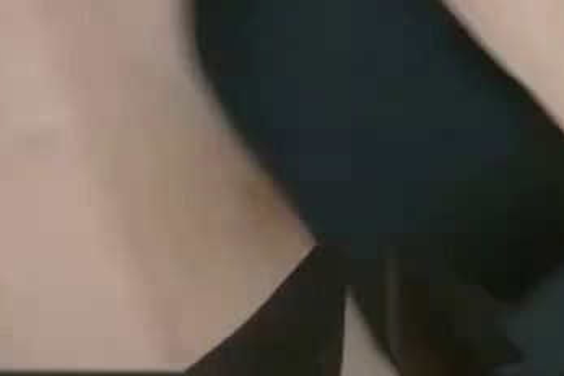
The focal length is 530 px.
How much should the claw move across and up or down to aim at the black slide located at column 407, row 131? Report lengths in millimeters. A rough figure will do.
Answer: Right by 18 millimetres / up by 3 millimetres
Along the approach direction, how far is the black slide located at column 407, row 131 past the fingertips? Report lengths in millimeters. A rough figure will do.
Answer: 77 millimetres
